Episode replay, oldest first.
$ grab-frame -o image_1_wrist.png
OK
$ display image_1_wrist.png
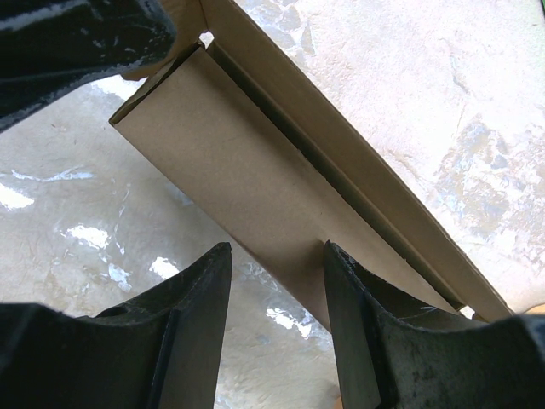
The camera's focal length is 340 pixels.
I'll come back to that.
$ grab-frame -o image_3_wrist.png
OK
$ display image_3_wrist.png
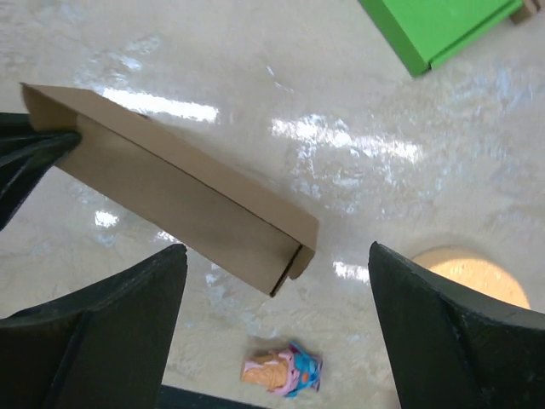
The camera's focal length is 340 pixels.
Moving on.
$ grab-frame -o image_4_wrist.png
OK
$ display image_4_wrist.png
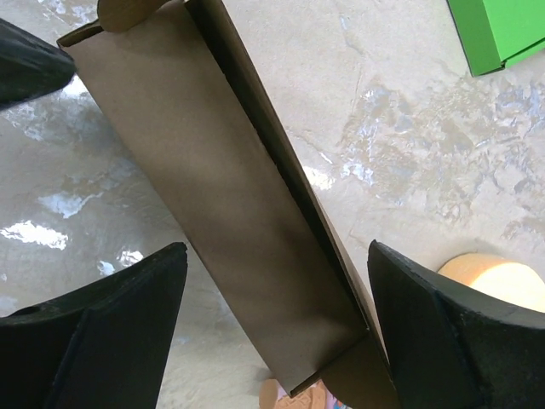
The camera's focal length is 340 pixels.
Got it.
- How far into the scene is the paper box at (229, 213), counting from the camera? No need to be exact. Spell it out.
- one hundred forty-three millimetres
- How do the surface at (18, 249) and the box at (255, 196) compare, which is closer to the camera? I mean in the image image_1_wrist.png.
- the box at (255, 196)
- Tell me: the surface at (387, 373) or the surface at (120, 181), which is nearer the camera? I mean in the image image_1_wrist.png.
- the surface at (387, 373)
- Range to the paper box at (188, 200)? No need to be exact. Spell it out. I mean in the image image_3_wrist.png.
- two hundred twenty-four millimetres
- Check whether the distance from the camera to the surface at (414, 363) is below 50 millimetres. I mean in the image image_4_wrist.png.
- no
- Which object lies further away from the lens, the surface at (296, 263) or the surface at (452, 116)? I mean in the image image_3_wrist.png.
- the surface at (452, 116)
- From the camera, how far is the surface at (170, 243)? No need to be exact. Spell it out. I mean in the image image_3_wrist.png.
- three hundred twenty-five millimetres
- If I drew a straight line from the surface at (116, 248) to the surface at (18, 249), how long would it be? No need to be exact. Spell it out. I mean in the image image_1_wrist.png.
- fifty-seven millimetres
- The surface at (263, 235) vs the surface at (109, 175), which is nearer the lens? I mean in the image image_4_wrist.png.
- the surface at (263, 235)
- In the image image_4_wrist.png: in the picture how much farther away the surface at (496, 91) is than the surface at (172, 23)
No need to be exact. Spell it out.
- one hundred sixty-two millimetres
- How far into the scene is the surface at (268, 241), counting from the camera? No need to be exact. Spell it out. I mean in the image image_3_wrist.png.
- two hundred twenty-three millimetres
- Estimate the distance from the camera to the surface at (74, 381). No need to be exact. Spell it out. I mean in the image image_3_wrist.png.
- sixty-eight millimetres
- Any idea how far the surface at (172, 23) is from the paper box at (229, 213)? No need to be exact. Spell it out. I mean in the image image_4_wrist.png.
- seventy-seven millimetres
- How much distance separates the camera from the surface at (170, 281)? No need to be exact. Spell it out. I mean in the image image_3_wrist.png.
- one hundred twenty-six millimetres
